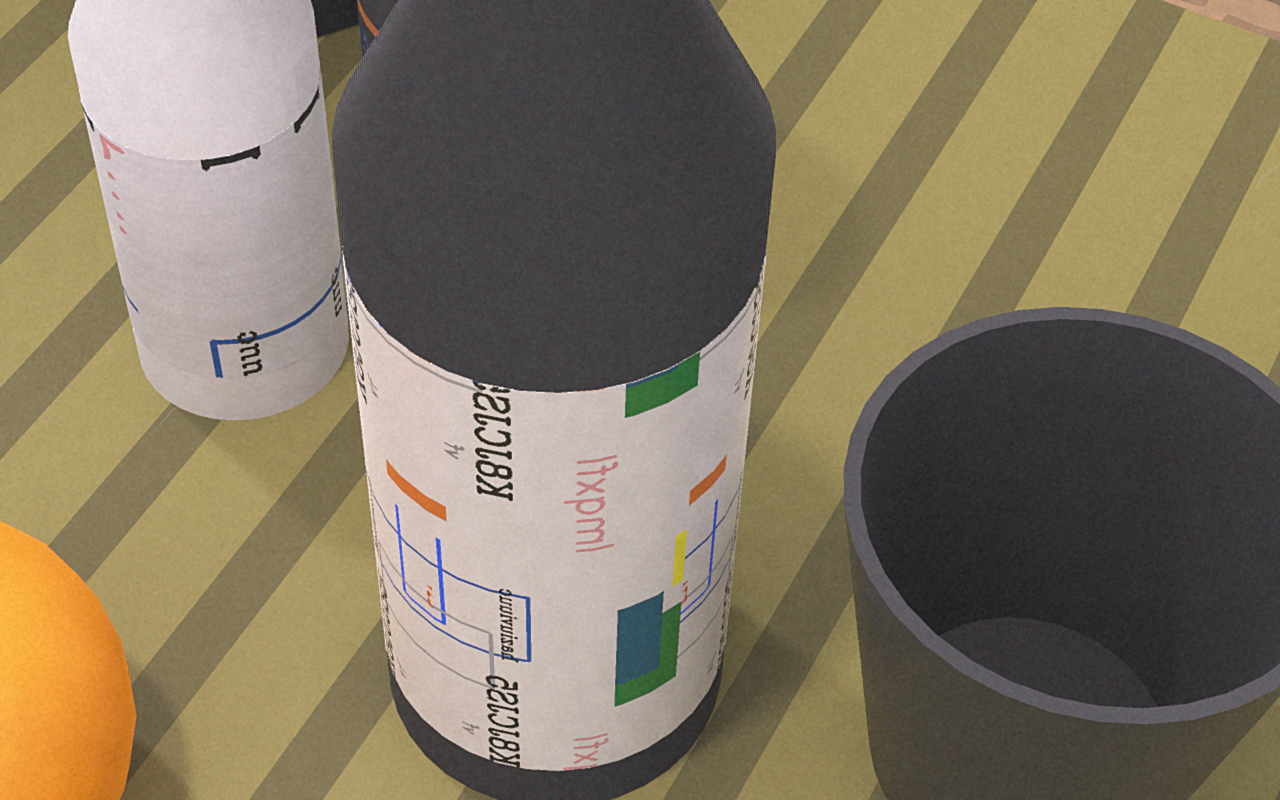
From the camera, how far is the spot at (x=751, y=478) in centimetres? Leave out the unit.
50.1
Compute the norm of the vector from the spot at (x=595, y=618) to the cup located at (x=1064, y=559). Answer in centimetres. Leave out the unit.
11.5
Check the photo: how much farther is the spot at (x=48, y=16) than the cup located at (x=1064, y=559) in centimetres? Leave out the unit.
12.7
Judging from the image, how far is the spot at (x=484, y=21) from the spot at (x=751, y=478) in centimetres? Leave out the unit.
20.4
